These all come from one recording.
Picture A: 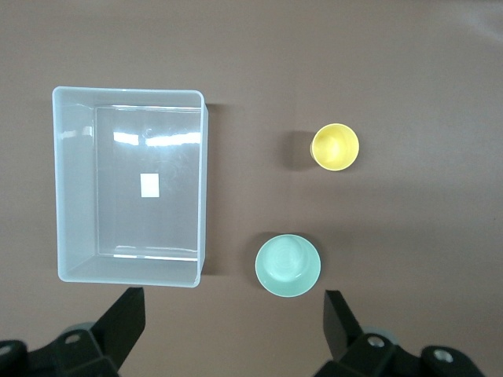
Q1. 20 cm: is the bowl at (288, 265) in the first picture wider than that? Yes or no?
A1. no

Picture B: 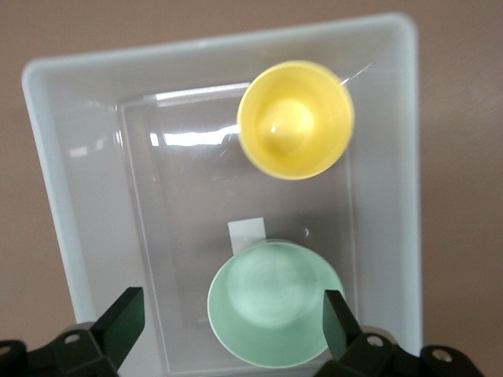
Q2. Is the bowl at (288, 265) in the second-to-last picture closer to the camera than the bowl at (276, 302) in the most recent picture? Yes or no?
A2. no

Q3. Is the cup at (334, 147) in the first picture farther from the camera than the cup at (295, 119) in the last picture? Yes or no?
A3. yes

